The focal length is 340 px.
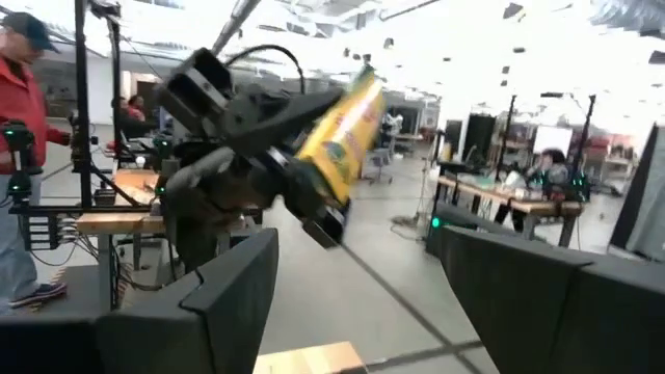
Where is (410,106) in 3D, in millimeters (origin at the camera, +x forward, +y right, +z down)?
(5307, 1259, -1232)

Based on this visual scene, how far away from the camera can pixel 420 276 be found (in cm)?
323.0

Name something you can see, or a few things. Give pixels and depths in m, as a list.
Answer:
- box [348, 130]: 0.192 m

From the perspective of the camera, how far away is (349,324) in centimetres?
239.6

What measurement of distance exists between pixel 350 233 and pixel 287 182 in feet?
12.843

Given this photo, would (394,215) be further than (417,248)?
Yes

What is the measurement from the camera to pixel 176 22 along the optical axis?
445.6 centimetres

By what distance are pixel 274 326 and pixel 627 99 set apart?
514.5 centimetres

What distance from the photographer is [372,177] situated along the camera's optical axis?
6509 mm

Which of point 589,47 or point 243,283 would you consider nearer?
point 243,283

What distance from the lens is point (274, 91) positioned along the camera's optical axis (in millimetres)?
245

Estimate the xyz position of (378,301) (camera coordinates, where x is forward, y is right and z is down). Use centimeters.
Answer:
(272.7, 38.7, 94.6)

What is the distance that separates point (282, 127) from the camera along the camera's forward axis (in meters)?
0.224

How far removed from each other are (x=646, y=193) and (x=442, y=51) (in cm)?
310.9

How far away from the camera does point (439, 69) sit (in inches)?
198.48

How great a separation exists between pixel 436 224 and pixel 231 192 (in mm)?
3650

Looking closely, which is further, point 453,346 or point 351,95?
point 453,346

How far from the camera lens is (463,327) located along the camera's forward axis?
2501 millimetres
